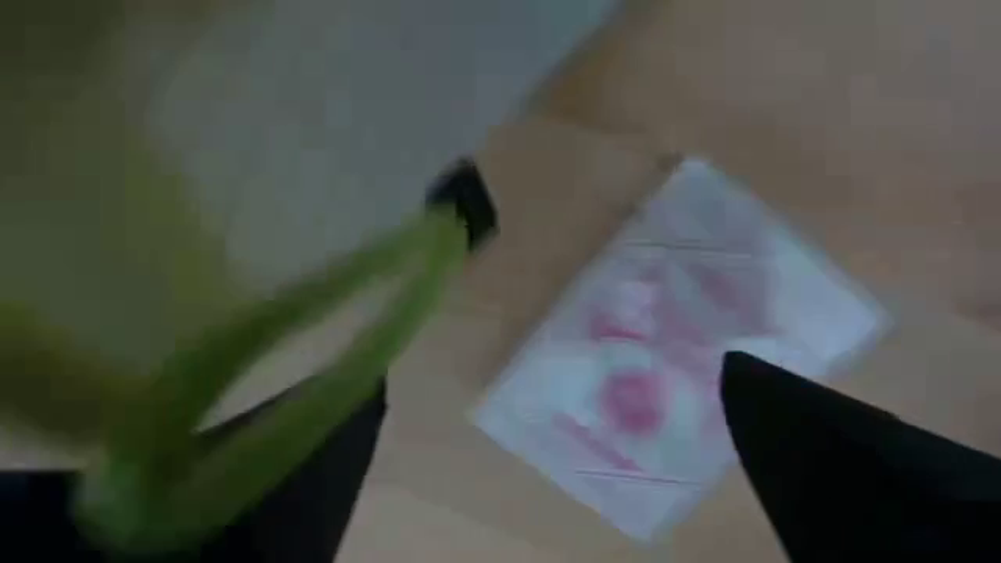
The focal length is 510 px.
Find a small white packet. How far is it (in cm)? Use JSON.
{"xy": [681, 368], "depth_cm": 15.5}
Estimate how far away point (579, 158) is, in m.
0.14
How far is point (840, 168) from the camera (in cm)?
13.9
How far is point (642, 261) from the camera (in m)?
0.15
